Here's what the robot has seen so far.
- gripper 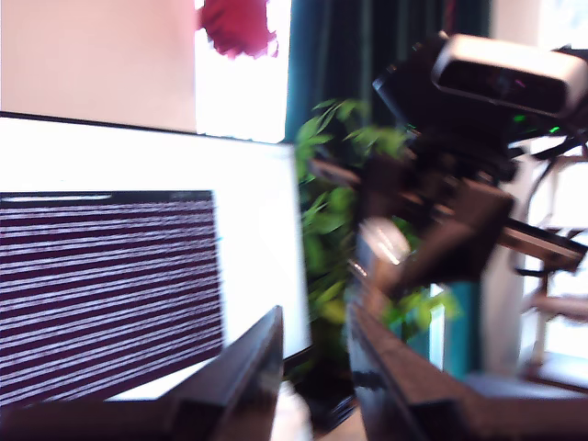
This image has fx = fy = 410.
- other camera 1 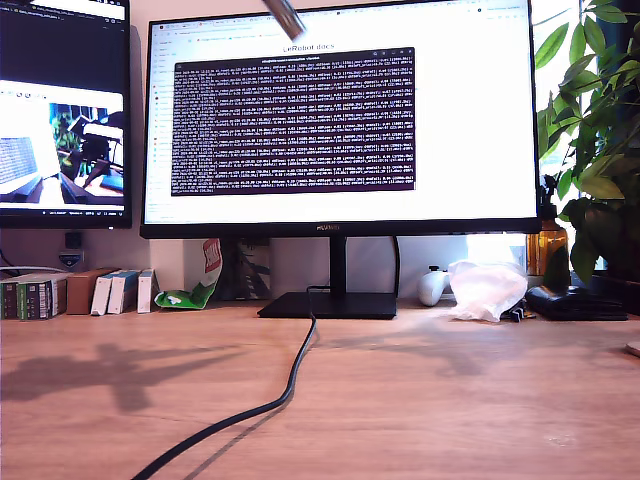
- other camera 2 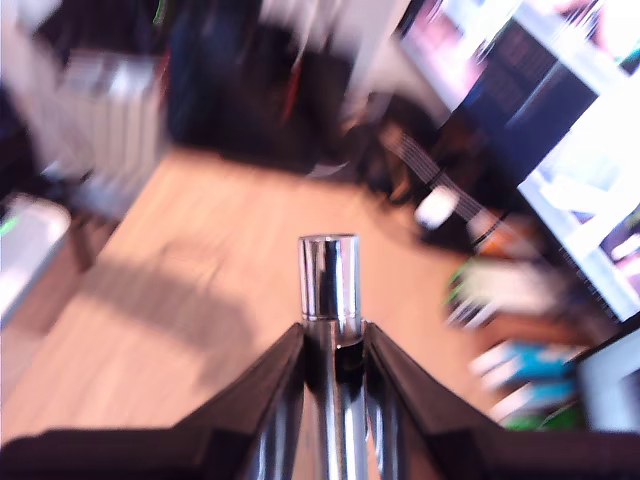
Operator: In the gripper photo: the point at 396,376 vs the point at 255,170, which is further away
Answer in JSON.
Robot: {"value": "point at 255,170"}
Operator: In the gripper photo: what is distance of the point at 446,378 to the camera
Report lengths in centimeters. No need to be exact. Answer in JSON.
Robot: {"value_cm": 8}
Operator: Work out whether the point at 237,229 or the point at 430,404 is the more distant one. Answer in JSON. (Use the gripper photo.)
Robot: {"value": "point at 237,229"}
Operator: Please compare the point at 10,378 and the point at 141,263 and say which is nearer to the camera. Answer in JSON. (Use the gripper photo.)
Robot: {"value": "point at 10,378"}
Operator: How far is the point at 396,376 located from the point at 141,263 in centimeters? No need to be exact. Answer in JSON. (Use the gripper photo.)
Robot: {"value_cm": 40}
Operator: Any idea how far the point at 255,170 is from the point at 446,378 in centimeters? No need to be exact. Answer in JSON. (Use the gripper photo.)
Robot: {"value_cm": 50}
